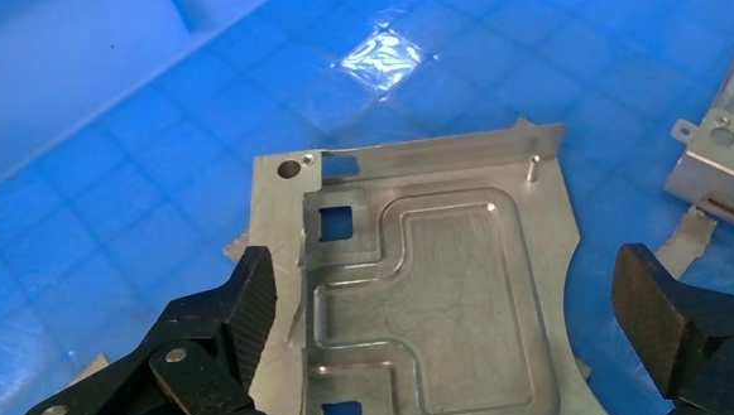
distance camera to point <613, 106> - 0.300 meters
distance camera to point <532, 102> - 0.309 meters
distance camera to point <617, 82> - 0.309 meters
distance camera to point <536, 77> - 0.319 meters
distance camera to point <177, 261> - 0.285 meters
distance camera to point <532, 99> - 0.310 meters
